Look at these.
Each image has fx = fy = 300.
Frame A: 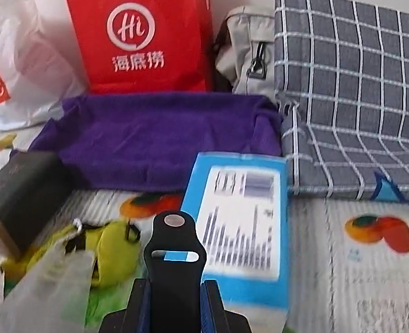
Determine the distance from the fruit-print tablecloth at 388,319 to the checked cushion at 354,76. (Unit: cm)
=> 32.7
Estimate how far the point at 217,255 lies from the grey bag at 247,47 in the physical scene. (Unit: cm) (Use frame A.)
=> 38.5
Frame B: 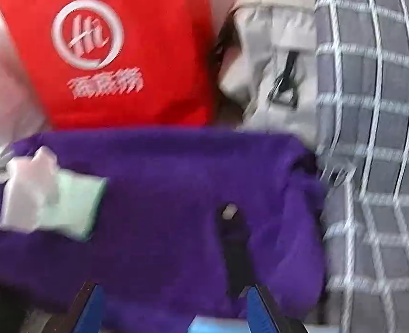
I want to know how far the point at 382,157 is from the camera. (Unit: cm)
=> 23.9
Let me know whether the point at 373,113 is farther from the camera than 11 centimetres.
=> Yes
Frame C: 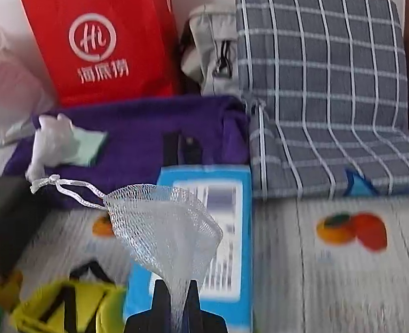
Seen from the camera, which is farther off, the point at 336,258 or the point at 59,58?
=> point at 59,58
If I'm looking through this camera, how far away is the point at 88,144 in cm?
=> 43.3
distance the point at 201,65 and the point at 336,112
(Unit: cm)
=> 22.7
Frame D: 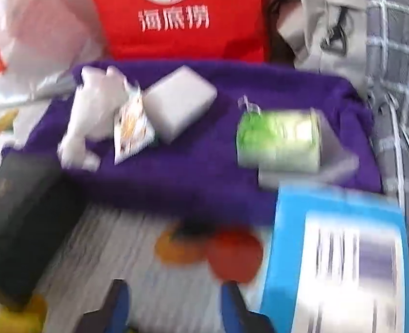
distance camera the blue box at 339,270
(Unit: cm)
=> 14.1
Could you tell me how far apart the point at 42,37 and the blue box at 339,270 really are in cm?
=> 43.7
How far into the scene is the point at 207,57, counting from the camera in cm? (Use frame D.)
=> 39.0
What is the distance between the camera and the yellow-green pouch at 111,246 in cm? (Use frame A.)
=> 22.9
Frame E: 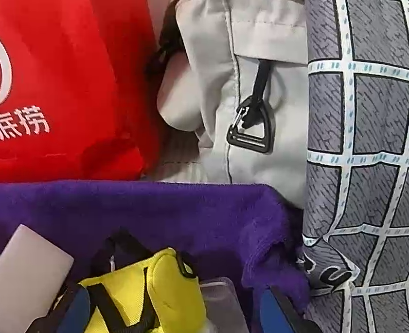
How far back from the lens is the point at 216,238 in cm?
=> 21.1
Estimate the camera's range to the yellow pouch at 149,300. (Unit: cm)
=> 14.4
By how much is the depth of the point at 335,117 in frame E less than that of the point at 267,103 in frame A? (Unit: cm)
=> 30.0
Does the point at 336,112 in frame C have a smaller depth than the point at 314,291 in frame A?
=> No
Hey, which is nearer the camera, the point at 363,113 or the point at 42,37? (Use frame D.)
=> point at 363,113
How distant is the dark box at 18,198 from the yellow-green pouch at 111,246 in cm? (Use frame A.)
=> 13.0
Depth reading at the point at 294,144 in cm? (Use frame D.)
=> 24.9
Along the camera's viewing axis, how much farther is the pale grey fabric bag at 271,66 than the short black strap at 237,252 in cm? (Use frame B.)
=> 6.0
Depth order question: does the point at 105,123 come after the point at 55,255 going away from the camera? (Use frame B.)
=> Yes
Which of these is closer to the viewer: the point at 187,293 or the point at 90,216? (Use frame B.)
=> point at 187,293
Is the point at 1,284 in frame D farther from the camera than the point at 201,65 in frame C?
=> No
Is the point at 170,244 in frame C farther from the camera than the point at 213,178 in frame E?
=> No
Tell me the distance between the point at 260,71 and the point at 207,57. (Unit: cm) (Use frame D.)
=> 8.0
